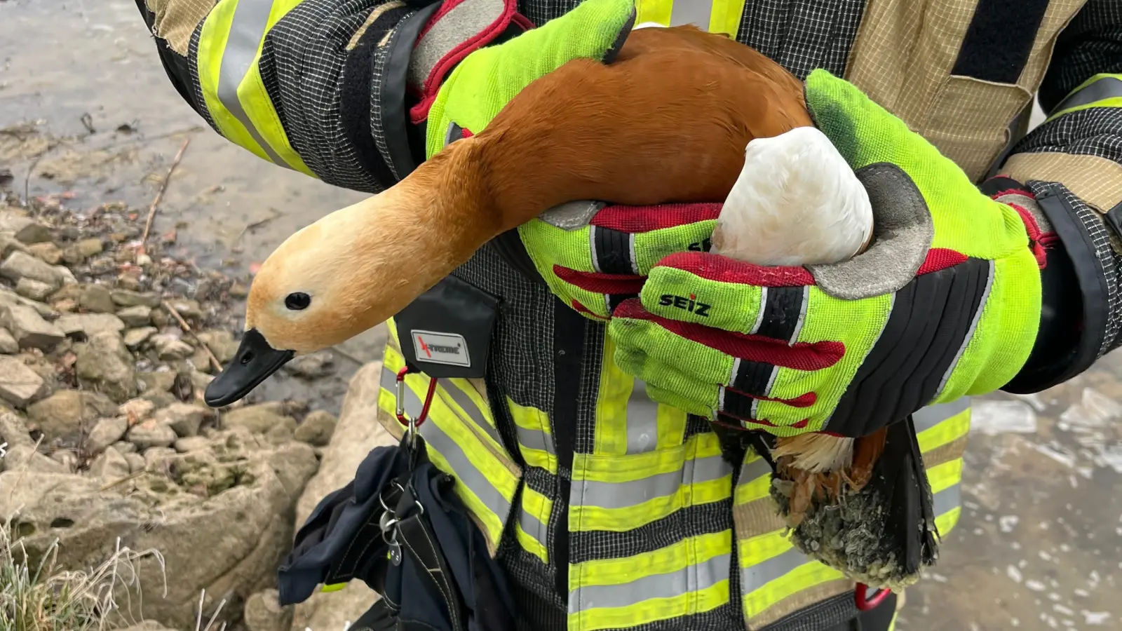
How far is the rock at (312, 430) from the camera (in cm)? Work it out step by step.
Endpoints: (296, 427), (330, 438)
True size ~ 12.7 cm
Size in the image = sqrt((330 - 296)**2 + (438 - 427)**2) = 36 px
Focal length ~ 820 px
Depth = focal length * true size / size in the image = 820 * 12.7 / 36 = 289.3 cm
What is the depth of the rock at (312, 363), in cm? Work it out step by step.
Endpoints: (284, 368), (333, 357)
True size ~ 20.5 cm
Size in the image = sqrt((333 - 284)**2 + (368 - 357)**2) = 50 px
Depth = focal length * true size / size in the image = 820 * 20.5 / 50 = 336.2 cm
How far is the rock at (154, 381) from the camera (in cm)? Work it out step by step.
Endpoints: (137, 380), (175, 379)
True size ~ 14.1 cm
Size in the image = sqrt((175 - 137)**2 + (380 - 379)**2) = 38 px
Depth = focal length * true size / size in the image = 820 * 14.1 / 38 = 304.3 cm
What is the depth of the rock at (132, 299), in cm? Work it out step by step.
Endpoints: (110, 297), (160, 299)
True size ~ 20.6 cm
Size in the image = sqrt((160 - 110)**2 + (299 - 297)**2) = 50 px
Depth = focal length * true size / size in the image = 820 * 20.6 / 50 = 337.8 cm
